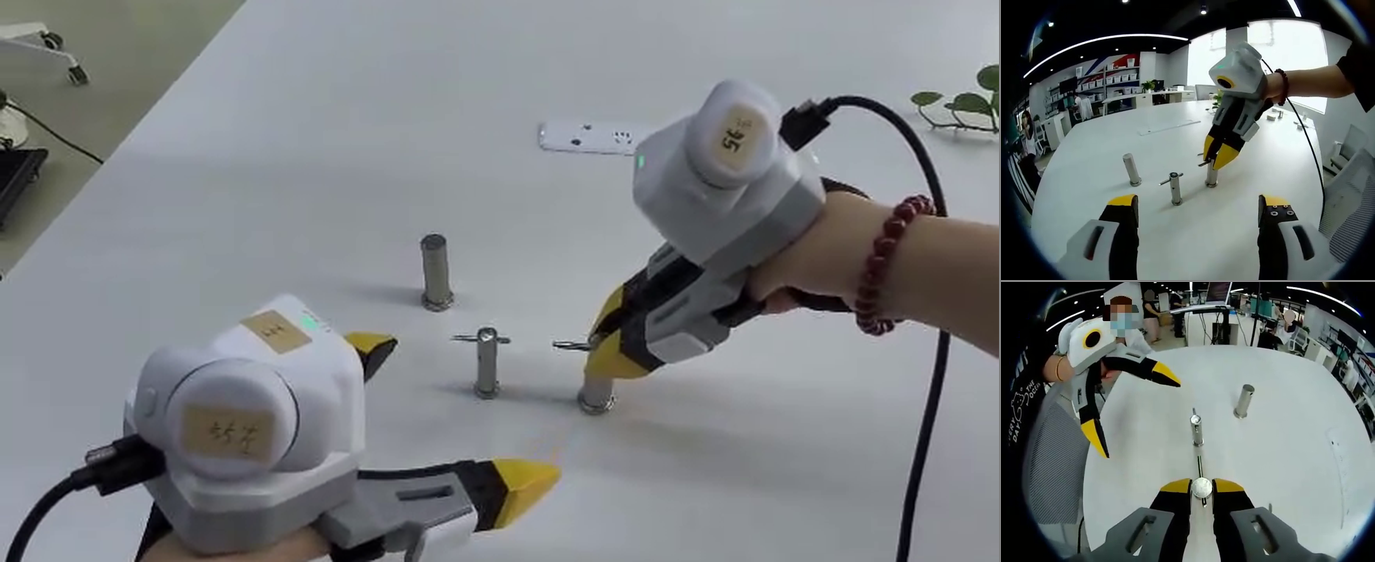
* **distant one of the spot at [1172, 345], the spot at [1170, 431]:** The spot at [1172, 345]
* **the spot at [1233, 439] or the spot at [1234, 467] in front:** The spot at [1234, 467]
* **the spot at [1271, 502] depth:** 13.2 centimetres
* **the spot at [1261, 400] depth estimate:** 24.1 centimetres
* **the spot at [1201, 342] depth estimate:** 156.5 centimetres
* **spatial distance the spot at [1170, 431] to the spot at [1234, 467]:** 12.2 centimetres
